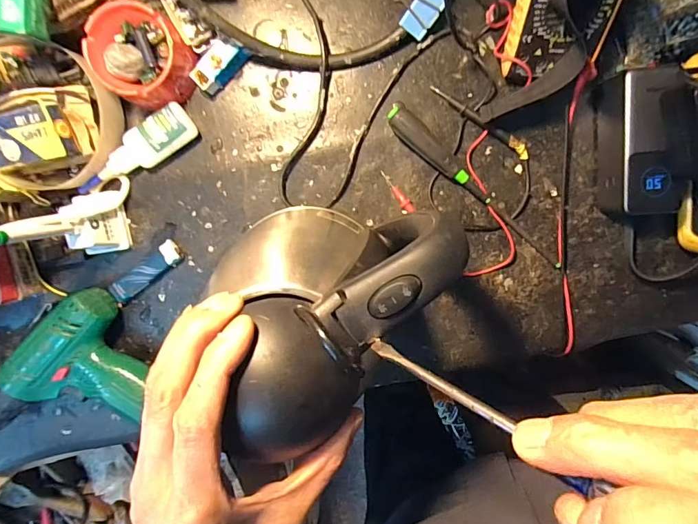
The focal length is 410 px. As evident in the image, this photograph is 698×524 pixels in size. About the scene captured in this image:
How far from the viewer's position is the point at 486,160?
0.409 m

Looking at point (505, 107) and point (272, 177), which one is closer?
point (505, 107)

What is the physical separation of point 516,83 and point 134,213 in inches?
15.87

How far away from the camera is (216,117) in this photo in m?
0.413

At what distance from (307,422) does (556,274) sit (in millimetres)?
327

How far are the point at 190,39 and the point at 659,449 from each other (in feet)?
1.443

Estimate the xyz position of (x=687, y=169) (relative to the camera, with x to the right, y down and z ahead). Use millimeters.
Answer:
(291, -80, 338)

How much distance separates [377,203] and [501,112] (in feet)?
0.480

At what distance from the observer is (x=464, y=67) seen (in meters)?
0.395

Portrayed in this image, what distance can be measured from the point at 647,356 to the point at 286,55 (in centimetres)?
99.3

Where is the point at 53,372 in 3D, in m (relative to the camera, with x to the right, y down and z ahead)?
(-0.286, 0.106, 0.417)

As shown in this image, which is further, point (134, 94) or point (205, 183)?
point (205, 183)

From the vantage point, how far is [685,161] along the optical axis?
0.336 meters

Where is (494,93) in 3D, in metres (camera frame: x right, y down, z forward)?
(0.146, -0.169, 0.398)

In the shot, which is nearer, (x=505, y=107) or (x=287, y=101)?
(x=505, y=107)

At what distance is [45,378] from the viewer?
0.418m

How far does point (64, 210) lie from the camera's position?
390 millimetres

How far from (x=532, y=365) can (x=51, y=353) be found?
0.915 meters

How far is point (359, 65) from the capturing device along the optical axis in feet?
1.298

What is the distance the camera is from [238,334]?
7.89 inches

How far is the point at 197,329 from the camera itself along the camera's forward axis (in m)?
0.208
